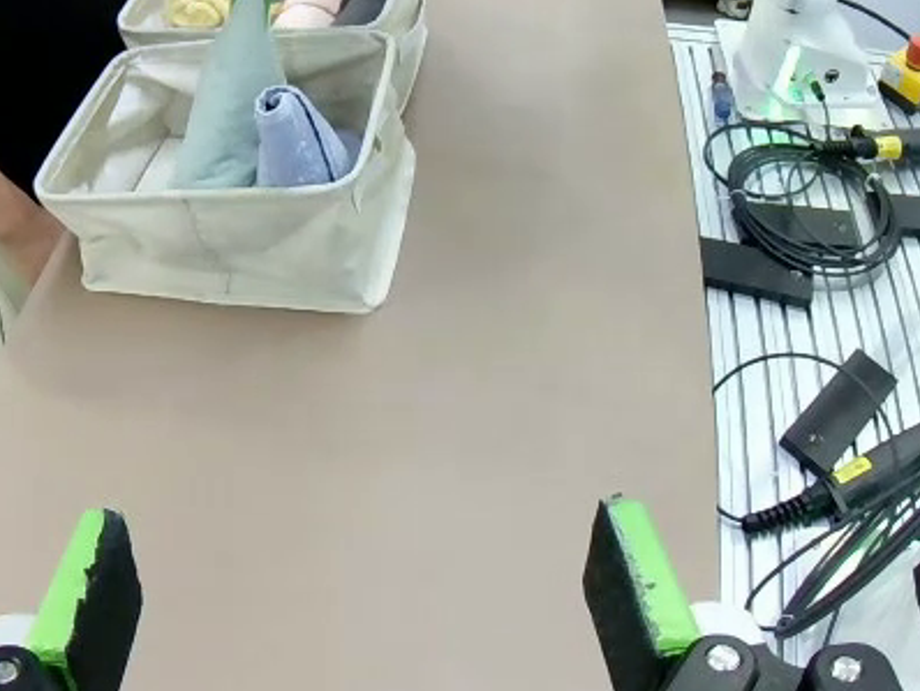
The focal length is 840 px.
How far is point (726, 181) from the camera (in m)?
0.930
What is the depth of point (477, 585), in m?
0.531
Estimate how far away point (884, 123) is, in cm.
95.8
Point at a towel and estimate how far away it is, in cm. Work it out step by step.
Pixel: (218, 151)
Edge pixels: (204, 67), (271, 85)
Span in pixels = √((271 − 204)² + (85 − 67)²) = 69 px
True span ≈ 5.6 cm
Distance from the camera = focal length × true span ÷ span in pixels = 840 × 5.6 ÷ 69 = 68.2 cm
